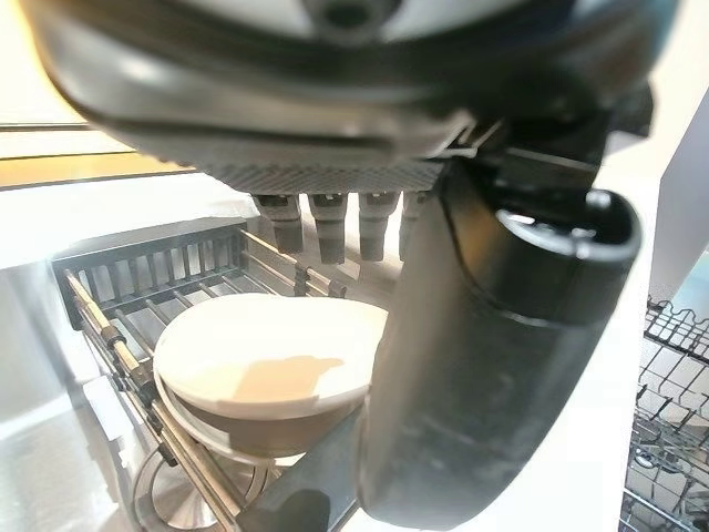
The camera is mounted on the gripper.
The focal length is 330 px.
Estimate the distance from the camera to the surface at (201, 125).
A. 0.054 meters
B. 0.096 meters
Answer: A
Between the surface at (110, 238) and the surface at (418, 298), what's closest to the camera?
A. the surface at (418, 298)
B. the surface at (110, 238)
Answer: A
At what distance from the camera does the surface at (69, 218) appear?
A. 0.685 meters
B. 0.343 meters
Answer: B
